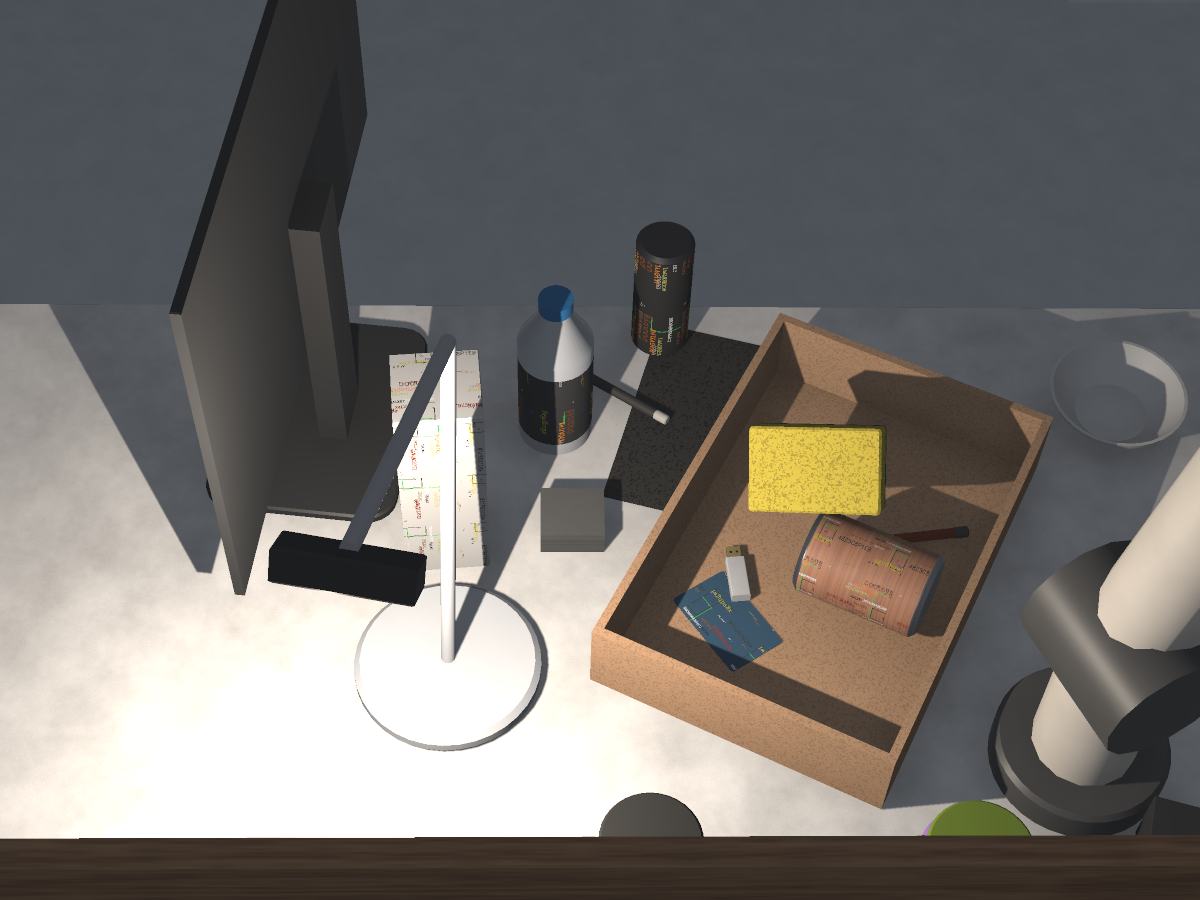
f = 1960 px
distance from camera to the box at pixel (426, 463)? 1.56 metres
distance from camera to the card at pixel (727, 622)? 1.65 metres
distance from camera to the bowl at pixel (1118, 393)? 1.81 metres
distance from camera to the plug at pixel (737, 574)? 1.67 metres
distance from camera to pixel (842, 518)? 1.64 metres
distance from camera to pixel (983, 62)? 3.22 metres
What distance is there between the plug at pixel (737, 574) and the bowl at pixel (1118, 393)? 0.42 metres
